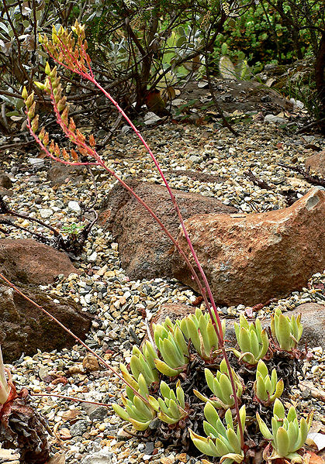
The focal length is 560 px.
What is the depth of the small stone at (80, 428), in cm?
211.5
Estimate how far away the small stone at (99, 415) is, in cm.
217.2
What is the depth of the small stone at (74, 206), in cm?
399.6
